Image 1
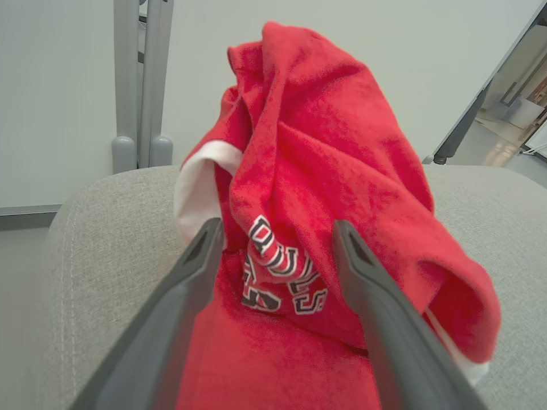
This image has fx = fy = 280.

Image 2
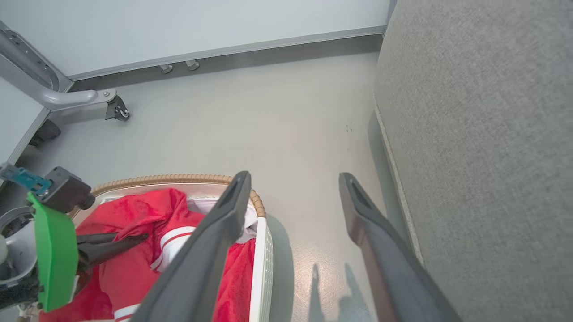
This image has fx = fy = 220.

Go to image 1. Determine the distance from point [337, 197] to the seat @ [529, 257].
18.0 inches

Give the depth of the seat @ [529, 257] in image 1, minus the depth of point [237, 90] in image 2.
-7.3 inches

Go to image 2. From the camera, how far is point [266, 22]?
20.4 inches

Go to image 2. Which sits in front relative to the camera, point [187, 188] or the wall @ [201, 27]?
point [187, 188]

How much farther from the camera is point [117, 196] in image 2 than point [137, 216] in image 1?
3.1 inches

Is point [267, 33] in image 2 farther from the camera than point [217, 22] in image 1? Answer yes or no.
yes

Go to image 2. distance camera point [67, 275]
7.1 inches

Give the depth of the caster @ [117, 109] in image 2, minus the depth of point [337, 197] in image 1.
17.6 inches

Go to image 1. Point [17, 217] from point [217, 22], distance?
22.3 inches

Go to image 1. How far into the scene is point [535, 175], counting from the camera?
106.0 inches

